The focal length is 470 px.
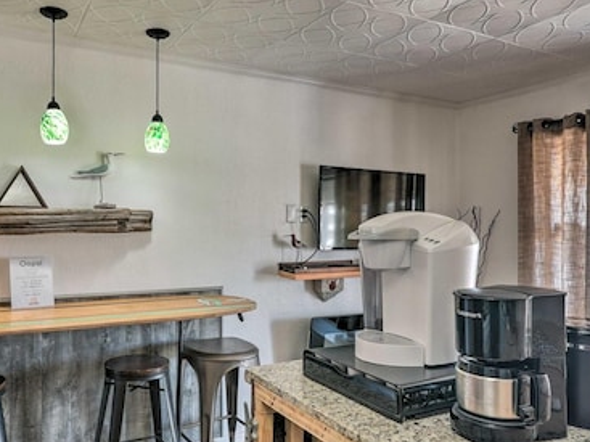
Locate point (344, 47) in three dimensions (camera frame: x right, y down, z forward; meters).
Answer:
(0.27, -1.01, 2.83)

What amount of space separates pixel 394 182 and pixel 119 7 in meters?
2.40

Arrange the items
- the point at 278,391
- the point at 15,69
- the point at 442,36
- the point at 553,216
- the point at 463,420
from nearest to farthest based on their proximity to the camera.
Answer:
the point at 463,420 < the point at 278,391 < the point at 15,69 < the point at 442,36 < the point at 553,216

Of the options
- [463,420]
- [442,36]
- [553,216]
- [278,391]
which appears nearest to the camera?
[463,420]

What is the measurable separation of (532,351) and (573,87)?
2.95m

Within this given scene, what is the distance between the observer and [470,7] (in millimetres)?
2395

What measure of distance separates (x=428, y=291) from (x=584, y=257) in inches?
96.1

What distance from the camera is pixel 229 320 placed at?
3.01 metres

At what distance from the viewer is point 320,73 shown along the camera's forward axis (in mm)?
3280

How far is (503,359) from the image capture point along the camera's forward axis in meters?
1.09

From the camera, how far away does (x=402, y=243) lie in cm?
143

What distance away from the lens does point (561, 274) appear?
3483 millimetres

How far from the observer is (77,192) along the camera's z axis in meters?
2.48

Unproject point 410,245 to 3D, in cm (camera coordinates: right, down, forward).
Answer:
(32, 7, 143)

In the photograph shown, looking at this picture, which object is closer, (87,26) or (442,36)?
(87,26)

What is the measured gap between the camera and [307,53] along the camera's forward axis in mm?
2897

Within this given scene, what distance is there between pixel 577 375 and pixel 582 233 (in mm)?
2426

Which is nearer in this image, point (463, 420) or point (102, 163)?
point (463, 420)

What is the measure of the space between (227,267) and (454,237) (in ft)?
6.08

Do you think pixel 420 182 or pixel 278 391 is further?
pixel 420 182

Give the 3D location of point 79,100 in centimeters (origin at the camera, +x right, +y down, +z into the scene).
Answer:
(-121, -68, 250)

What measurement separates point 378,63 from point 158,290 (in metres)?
1.99

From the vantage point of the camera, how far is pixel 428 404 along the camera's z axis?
123 centimetres
